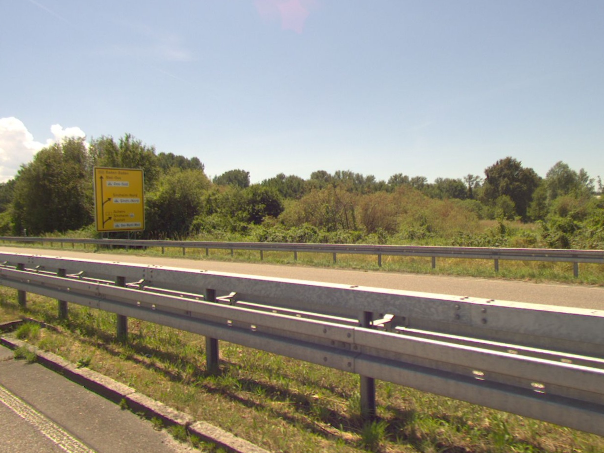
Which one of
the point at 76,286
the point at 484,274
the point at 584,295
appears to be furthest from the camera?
the point at 484,274

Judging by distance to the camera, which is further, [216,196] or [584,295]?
[216,196]

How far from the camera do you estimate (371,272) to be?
50.9 ft

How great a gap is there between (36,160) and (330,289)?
5110cm

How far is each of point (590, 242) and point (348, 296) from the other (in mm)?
9350

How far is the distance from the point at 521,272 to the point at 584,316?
5.92 m

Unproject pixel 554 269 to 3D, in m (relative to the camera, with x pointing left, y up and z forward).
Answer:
(-7.28, -1.21, 13.66)

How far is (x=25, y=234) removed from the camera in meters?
47.7

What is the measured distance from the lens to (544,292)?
34.2 ft

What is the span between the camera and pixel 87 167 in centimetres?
5347

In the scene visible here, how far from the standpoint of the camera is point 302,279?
14.4 metres

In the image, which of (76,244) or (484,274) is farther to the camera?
(76,244)

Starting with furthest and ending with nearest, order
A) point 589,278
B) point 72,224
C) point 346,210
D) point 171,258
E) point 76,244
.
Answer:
point 72,224 > point 76,244 > point 346,210 > point 171,258 > point 589,278

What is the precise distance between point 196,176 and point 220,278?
35000 millimetres

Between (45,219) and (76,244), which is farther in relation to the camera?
(45,219)

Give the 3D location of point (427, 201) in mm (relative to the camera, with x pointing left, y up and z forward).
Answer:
(-10929, 2134, 41866)

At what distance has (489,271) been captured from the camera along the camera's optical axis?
539 inches

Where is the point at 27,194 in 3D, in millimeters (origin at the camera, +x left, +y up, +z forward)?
(26091, 3020, 48410)

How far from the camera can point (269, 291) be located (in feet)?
39.0

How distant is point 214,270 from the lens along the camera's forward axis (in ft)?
61.6

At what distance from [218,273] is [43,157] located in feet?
144

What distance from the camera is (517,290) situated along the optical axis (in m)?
10.7

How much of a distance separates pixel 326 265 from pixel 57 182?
39.7 m
